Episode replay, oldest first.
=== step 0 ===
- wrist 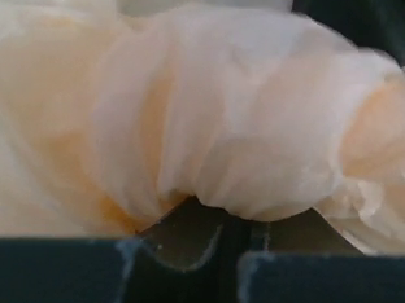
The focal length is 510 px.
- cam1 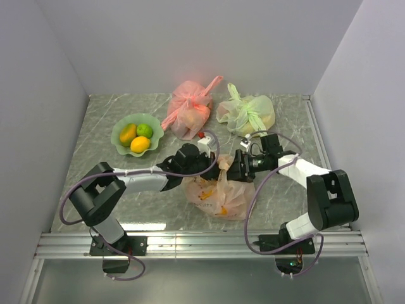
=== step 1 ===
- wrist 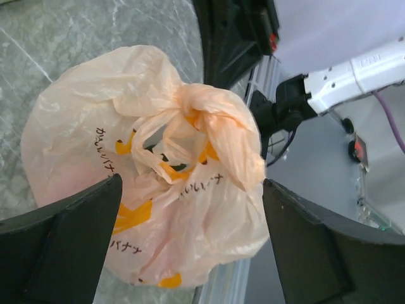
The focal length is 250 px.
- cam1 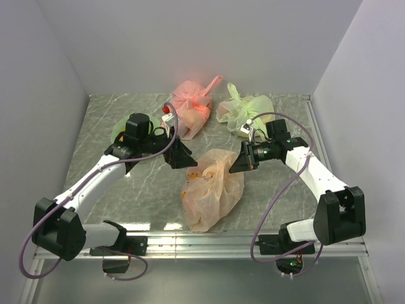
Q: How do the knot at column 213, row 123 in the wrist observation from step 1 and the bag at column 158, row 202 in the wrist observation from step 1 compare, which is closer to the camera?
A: the knot
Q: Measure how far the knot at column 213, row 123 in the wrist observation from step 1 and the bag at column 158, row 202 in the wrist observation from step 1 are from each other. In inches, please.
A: about 3.8 in
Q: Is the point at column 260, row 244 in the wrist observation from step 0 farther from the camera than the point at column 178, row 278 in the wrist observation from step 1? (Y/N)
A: N
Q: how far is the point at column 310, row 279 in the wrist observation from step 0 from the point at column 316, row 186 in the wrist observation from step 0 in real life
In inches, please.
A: about 2.5 in
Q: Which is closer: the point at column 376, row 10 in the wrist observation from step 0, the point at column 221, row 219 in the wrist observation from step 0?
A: the point at column 221, row 219 in the wrist observation from step 0
